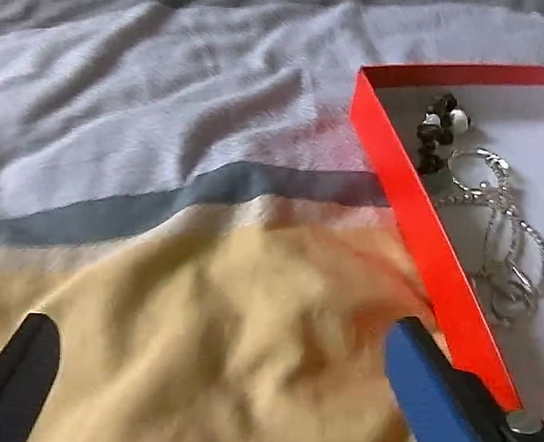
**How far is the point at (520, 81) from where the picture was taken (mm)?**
296 mm

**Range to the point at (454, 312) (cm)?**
19.1 cm

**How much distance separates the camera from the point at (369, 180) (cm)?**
25.9 cm

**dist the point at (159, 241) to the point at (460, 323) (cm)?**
13.5 cm

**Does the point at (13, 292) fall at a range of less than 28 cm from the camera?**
yes

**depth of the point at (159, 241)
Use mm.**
215 mm

